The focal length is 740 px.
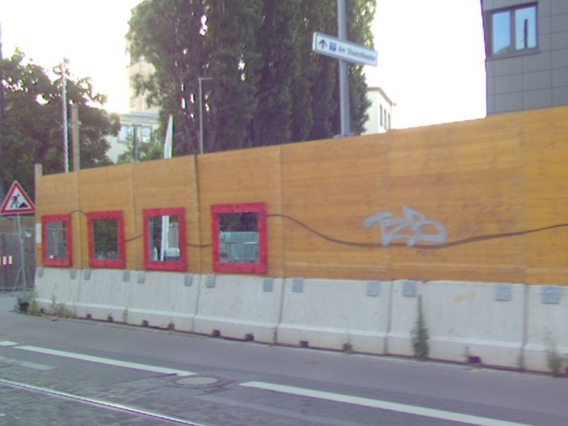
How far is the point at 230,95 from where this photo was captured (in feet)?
120

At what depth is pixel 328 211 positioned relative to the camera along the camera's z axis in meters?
10.7

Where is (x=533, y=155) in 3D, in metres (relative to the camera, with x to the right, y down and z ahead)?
(2.92, -0.65, 8.47)

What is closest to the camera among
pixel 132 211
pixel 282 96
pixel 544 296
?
pixel 544 296

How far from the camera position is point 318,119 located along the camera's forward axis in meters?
52.2

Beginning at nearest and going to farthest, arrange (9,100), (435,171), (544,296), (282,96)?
(544,296) → (435,171) → (9,100) → (282,96)

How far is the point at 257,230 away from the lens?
11510mm

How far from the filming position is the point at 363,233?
406 inches

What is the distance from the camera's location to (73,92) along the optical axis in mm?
28910

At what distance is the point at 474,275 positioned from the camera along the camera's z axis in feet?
29.8

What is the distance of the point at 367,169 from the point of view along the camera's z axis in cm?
1023

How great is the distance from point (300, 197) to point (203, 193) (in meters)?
2.23

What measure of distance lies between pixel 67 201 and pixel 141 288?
10.5 ft

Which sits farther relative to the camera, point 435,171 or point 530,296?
point 435,171

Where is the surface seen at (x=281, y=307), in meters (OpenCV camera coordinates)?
(-0.02, 1.41, 11.24)

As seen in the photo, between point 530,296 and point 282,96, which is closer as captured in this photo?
point 530,296

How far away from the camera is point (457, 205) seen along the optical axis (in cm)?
924

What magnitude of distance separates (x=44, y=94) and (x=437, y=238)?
2382 centimetres

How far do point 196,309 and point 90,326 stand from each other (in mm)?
3083

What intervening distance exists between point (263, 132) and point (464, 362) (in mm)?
40235

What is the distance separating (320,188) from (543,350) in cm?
397

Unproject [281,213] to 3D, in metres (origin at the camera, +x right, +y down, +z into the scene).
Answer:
(-0.02, 0.01, 11.31)
